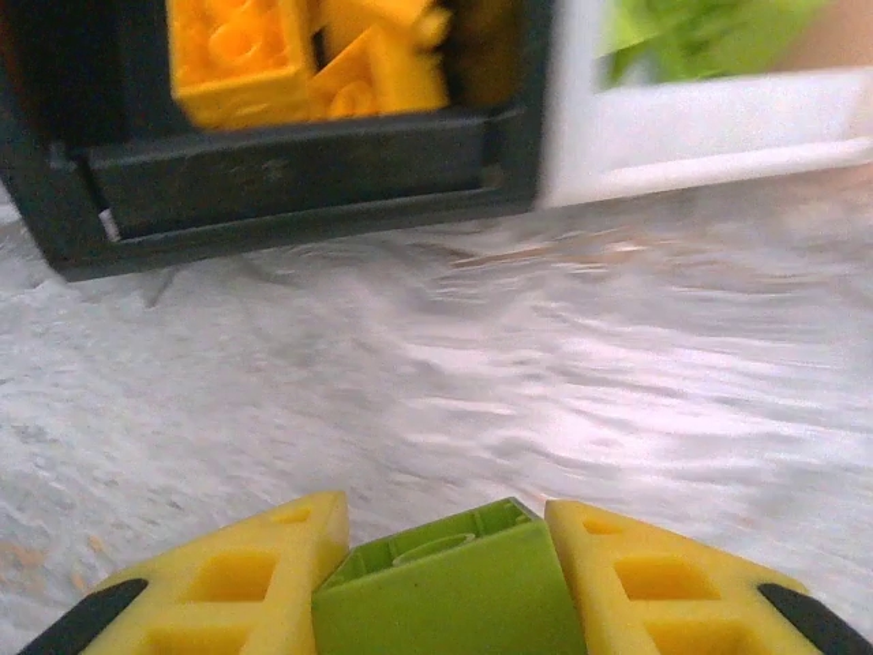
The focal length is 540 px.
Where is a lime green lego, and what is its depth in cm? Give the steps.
Pixel: (468, 583)
Edges: (330, 577), (562, 577)
Size in pixels = 562 − 330 = 232 px
Real size ≈ 3.1 cm
Depth = focal length × real size ÷ size in pixels = 540 × 3.1 ÷ 232 = 7.2 cm
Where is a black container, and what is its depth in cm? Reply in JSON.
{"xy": [119, 190], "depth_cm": 11.8}
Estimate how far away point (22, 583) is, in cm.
12.5
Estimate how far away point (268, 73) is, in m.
0.140
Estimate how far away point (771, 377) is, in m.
0.173
